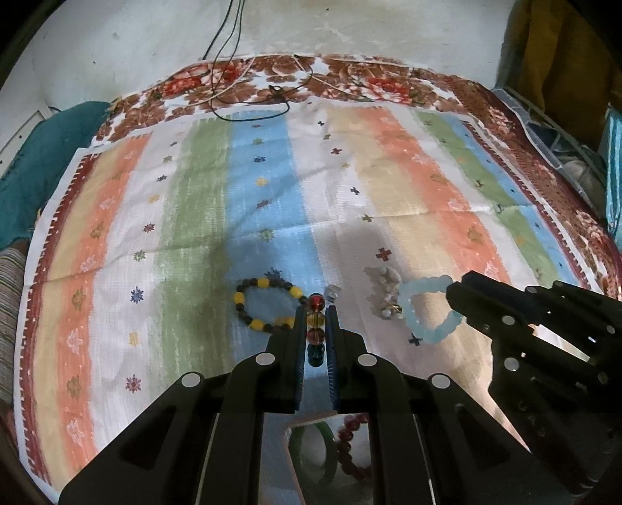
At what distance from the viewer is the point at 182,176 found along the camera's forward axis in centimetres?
35.3

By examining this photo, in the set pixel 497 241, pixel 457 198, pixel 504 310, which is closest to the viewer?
pixel 504 310

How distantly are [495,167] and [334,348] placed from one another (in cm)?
68.3

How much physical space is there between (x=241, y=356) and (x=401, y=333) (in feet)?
0.568

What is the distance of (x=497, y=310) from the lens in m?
0.092

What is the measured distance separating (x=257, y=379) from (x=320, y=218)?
268mm

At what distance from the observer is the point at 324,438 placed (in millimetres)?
180

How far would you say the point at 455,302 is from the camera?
0.395ft

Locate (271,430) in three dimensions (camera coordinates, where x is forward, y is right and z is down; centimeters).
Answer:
(18.1, -4.2, 16.6)

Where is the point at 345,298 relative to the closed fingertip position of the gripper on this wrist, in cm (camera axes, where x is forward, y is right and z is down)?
(13.3, 3.4, 1.3)

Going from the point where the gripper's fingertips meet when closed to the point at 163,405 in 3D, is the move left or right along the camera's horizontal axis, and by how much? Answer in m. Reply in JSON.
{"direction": "left", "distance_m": 0.045}

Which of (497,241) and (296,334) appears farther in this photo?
(497,241)

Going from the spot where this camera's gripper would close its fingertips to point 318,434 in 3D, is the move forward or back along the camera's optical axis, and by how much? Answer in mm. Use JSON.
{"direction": "forward", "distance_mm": 51}

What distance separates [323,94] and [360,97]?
0.358ft

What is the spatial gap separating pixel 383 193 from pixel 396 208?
35mm

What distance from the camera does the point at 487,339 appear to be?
0.778 ft

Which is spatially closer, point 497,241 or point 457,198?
point 497,241

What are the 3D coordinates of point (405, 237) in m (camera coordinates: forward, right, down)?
(0.312, 0.124, -0.027)

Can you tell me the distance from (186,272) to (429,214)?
0.358m

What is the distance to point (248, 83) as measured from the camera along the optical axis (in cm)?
55.5

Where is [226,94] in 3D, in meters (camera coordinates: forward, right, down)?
(0.525, -0.250, -0.453)

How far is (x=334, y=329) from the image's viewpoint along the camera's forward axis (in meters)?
0.098

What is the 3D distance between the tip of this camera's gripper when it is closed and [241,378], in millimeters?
69

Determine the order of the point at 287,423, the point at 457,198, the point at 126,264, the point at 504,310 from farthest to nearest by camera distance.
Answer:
1. the point at 457,198
2. the point at 126,264
3. the point at 287,423
4. the point at 504,310

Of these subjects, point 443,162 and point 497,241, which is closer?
point 497,241

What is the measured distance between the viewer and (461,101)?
63.4 centimetres

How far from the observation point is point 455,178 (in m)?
0.412
